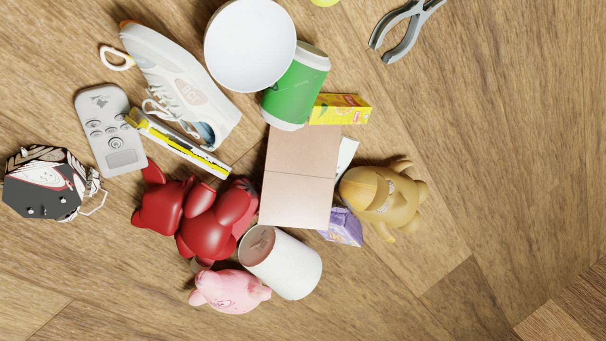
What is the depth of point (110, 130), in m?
0.67
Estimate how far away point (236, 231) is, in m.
0.85
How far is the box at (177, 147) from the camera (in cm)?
72.2
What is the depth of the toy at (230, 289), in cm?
93.5
